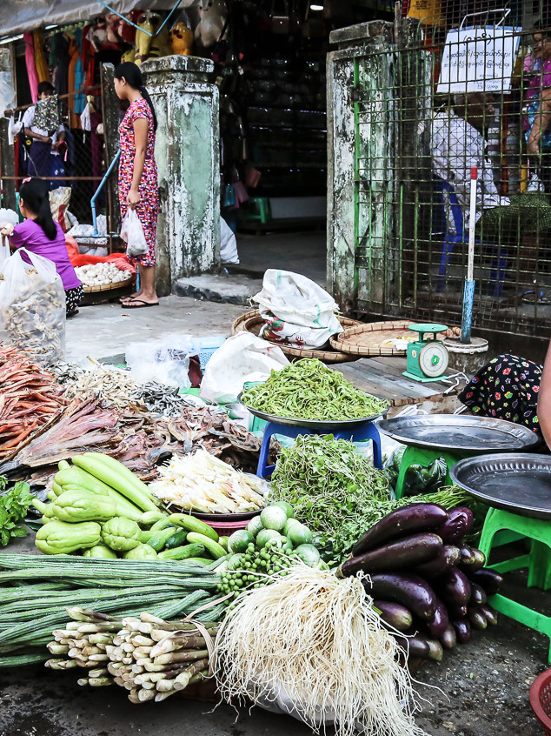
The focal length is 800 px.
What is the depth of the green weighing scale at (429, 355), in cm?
478.9
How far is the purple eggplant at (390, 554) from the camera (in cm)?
221.9
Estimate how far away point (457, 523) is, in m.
2.34
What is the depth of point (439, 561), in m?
2.24
